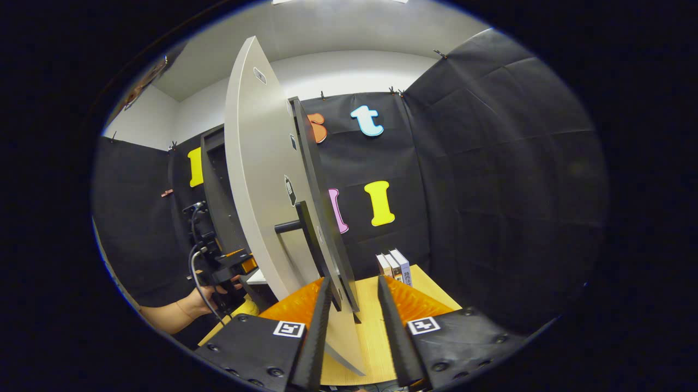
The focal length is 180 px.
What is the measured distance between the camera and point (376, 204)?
1.11 meters

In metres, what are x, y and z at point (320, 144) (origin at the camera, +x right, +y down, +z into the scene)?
(-0.194, -0.408, 1.068)

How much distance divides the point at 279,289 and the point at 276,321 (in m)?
0.07

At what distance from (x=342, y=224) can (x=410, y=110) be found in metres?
1.07

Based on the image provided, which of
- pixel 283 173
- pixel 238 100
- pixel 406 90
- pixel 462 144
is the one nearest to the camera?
pixel 238 100

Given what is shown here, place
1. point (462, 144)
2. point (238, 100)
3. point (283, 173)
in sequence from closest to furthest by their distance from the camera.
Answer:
point (238, 100)
point (283, 173)
point (462, 144)

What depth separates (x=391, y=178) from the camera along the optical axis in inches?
44.48

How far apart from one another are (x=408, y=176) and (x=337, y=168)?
49.1cm

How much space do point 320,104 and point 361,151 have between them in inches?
20.25

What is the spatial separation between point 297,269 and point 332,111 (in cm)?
120.1

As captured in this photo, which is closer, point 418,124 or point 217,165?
point 217,165

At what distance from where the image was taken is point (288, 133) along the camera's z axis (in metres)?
0.34

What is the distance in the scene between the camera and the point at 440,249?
1.07 metres

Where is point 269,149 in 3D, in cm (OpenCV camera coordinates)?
(-10.2, -7.2, 19.5)

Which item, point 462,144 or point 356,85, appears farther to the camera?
point 356,85

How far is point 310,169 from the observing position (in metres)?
0.45

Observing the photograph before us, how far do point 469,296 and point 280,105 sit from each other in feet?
4.47

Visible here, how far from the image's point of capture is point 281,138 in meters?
0.27

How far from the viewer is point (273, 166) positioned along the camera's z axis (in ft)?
0.66

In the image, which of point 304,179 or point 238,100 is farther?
point 304,179

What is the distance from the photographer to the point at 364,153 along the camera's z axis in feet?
3.62

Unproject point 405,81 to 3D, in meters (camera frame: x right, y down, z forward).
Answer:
(0.504, -1.232, 1.200)

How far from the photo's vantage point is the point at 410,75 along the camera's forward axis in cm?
121.3
